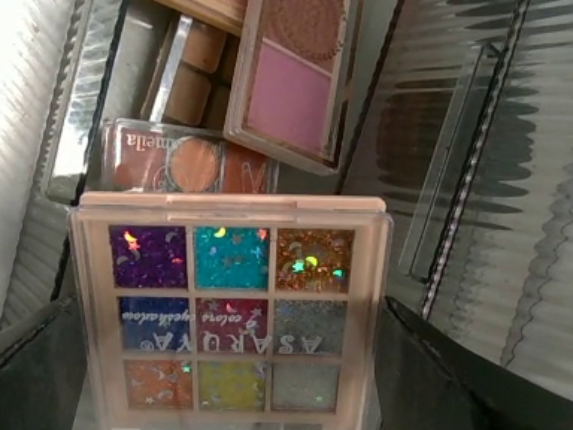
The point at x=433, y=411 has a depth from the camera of 3.9 in.
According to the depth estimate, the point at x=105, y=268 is 5.2 in from the camera.
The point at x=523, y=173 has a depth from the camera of 6.0 in.
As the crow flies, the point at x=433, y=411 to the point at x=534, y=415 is 1.0 in.
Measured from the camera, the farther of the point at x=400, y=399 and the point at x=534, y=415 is the point at x=400, y=399.
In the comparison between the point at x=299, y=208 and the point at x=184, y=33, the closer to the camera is the point at x=299, y=208.
